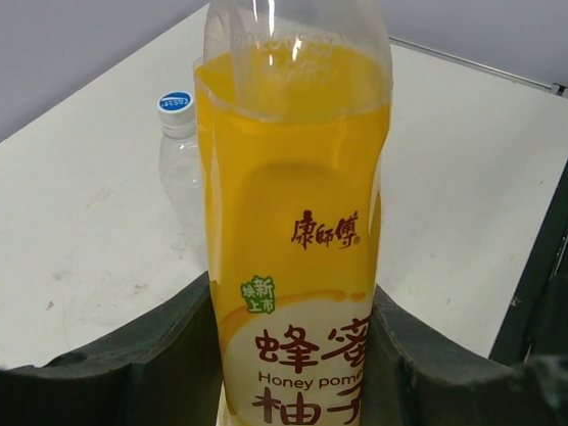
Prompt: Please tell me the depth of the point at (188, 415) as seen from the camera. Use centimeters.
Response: About 9.4 cm.

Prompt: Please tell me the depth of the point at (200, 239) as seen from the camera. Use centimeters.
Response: About 52.0 cm.

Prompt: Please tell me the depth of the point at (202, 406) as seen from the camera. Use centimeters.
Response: About 10.6 cm.

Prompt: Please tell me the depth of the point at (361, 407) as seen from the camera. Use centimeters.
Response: About 11.0 cm.

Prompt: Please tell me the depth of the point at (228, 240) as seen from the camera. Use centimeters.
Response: About 9.1 cm.

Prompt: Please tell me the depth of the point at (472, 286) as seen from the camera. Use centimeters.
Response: About 47.1 cm.

